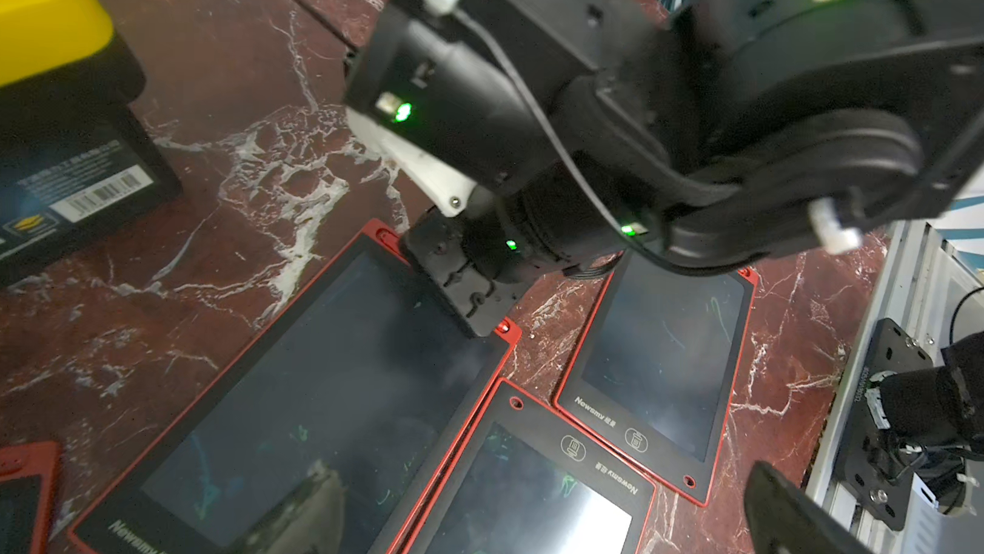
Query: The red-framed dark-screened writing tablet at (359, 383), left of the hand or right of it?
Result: left
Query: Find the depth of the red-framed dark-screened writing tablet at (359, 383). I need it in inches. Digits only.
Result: 10.7
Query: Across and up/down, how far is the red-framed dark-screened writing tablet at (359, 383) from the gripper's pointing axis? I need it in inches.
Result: 4.8 left, then 4.3 down
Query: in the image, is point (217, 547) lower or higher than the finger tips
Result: lower
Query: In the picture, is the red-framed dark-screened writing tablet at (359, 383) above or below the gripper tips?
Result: above
